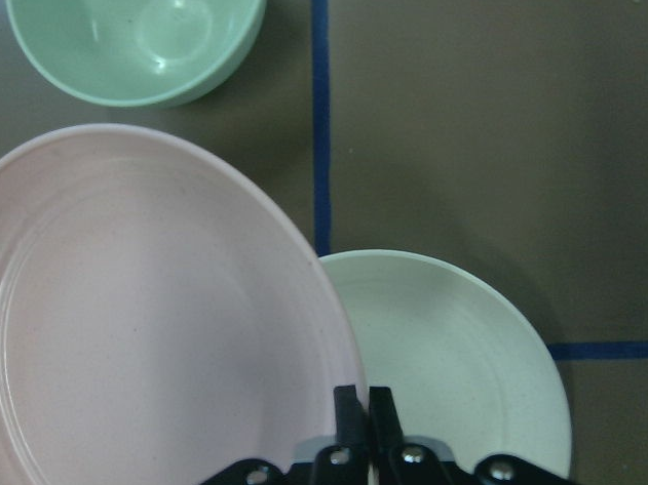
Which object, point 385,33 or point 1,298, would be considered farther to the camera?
point 385,33

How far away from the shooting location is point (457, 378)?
259 mm

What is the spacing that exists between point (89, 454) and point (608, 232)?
279mm

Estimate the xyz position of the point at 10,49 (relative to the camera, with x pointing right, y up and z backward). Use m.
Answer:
(-0.195, 0.120, -0.295)

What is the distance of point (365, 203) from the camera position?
0.892ft

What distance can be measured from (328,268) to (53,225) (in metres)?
0.13

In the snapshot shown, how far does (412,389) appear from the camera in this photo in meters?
0.26

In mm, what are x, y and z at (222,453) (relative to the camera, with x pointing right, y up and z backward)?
(-40, -83, -187)

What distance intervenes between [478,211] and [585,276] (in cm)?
6.8

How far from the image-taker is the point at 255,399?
183mm

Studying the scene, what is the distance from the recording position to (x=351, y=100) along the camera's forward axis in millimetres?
273

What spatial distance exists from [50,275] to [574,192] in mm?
263

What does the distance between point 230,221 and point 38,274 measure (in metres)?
0.09

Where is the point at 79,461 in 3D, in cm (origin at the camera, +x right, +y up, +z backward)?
(-10.5, -9.5, -20.4)

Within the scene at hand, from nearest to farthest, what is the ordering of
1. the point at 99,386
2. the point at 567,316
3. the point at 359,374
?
the point at 359,374 → the point at 99,386 → the point at 567,316

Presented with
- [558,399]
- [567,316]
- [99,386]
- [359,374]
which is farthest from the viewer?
[567,316]

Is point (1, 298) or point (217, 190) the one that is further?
point (1, 298)

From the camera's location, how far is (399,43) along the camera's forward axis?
27.1 cm

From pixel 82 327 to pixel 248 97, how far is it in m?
0.15

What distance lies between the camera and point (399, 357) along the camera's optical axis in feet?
0.86

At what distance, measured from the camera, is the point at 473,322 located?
0.813 feet

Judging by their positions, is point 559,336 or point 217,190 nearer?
point 217,190

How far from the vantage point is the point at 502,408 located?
0.25 m
